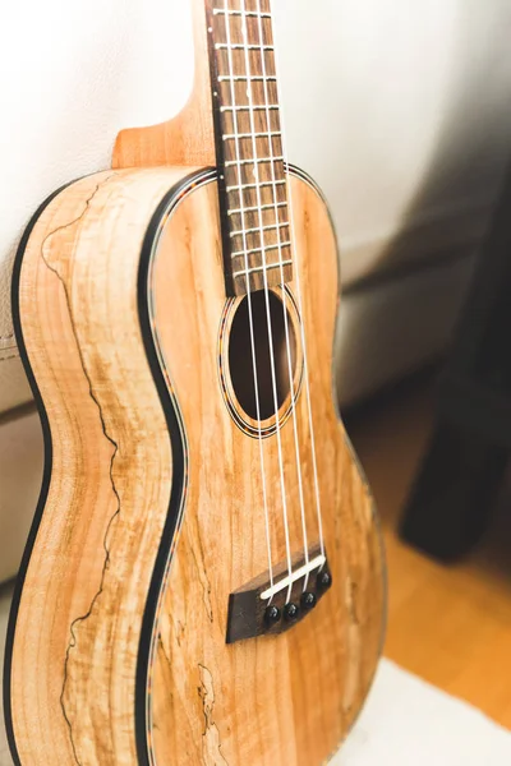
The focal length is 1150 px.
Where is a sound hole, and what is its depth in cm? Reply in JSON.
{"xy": [261, 354], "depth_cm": 59.0}
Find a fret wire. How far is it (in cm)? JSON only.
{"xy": [262, 268], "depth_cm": 55.8}
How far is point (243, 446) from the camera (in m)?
0.56
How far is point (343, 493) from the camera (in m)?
0.65
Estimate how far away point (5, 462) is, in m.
0.63
